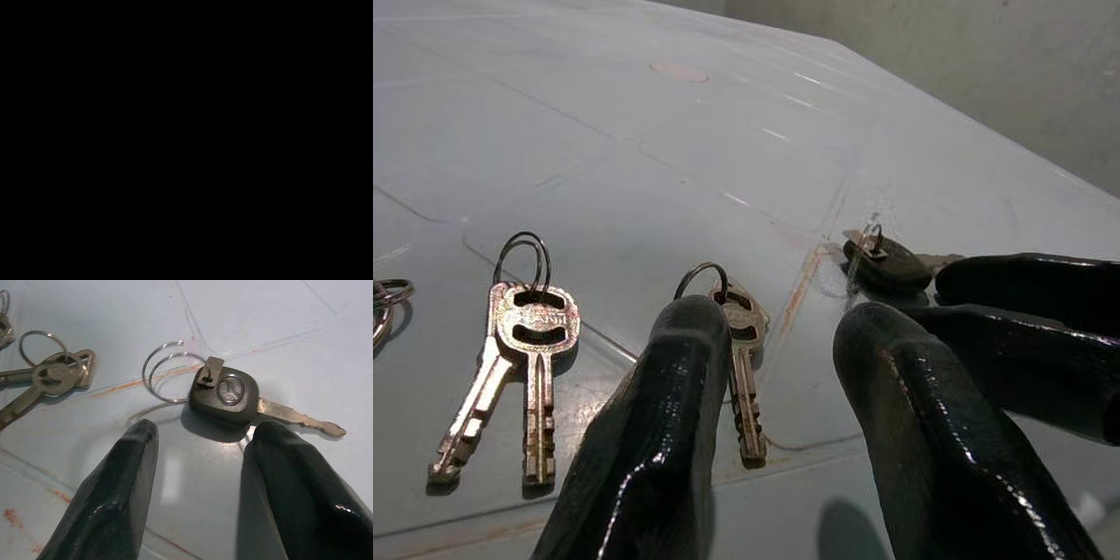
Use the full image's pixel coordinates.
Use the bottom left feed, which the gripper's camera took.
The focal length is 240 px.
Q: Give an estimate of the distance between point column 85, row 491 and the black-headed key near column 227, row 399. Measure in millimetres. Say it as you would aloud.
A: sixty-five millimetres
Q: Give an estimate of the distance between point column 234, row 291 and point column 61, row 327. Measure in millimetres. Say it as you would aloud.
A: one hundred fourteen millimetres
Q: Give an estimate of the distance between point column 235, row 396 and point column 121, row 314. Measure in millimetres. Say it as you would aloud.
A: ninety-four millimetres
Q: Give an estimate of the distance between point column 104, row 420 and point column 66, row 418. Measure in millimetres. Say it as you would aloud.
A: eighteen millimetres
